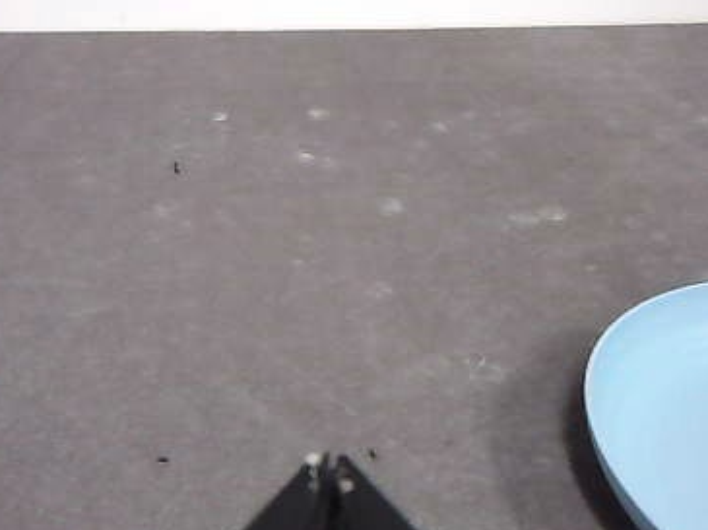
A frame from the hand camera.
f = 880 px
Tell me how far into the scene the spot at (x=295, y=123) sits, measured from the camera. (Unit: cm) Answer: It's roughly 58.9 centimetres from the lens.
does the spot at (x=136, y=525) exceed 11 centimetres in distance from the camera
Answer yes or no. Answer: yes
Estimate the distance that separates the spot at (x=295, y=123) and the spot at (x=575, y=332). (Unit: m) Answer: Looks like 0.274 metres.
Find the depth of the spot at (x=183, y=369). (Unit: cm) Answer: The spot at (x=183, y=369) sits about 34.7 centimetres away.
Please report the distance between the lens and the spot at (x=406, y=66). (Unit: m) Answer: Close to 0.697 metres.
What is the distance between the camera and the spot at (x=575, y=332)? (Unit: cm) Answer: Depth: 38.4 centimetres.
